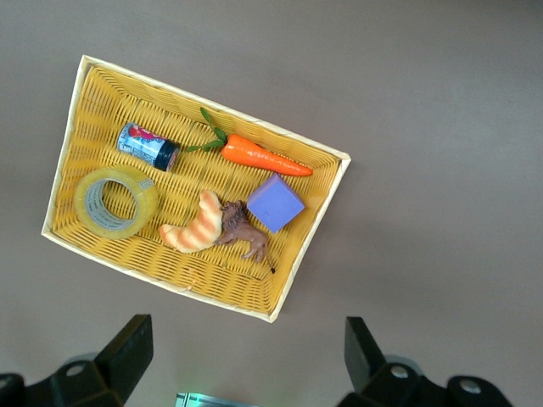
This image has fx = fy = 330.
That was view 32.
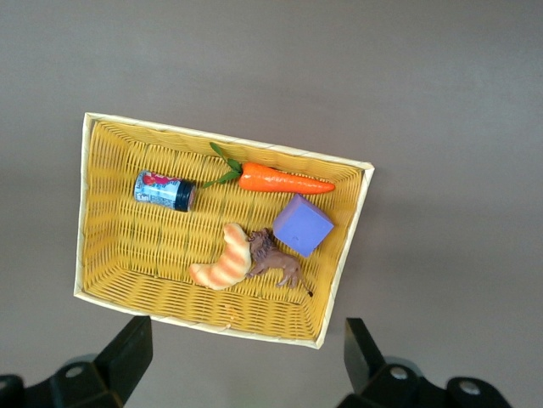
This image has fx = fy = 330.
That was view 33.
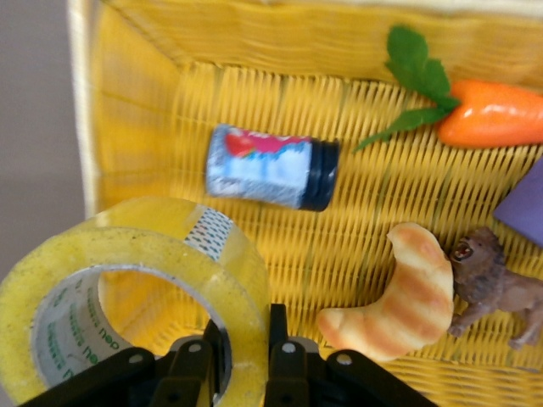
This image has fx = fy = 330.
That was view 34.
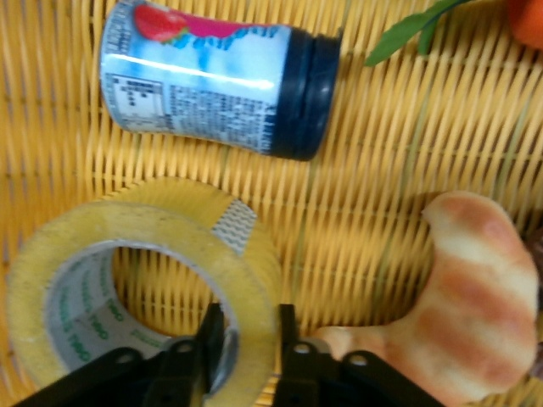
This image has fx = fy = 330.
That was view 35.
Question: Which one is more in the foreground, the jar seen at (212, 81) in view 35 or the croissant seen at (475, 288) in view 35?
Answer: The jar.

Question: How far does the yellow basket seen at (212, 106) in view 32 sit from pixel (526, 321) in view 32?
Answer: 67 cm.

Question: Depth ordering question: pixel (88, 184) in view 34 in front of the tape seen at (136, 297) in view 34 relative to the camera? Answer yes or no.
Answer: Yes.

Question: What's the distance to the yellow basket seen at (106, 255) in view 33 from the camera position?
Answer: 53 cm.

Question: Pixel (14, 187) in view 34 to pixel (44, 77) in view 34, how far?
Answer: 9 cm.

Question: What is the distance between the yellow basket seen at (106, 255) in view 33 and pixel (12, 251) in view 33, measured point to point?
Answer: 17 cm.

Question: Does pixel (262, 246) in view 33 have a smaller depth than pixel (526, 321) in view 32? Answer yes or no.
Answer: Yes.

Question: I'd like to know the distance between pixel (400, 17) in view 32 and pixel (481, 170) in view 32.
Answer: 28 cm.

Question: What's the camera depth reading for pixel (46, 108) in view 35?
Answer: 15 cm.

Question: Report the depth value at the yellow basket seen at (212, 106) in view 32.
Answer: 45 cm.

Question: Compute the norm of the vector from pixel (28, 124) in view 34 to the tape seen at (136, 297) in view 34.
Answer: 16 cm.

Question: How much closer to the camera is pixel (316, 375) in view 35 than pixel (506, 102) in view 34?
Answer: 9 cm.

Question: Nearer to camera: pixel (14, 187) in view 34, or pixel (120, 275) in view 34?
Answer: Pixel (120, 275) in view 34.

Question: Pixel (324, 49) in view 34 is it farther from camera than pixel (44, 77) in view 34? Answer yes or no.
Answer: No.

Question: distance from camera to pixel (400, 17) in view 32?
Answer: 48 cm.

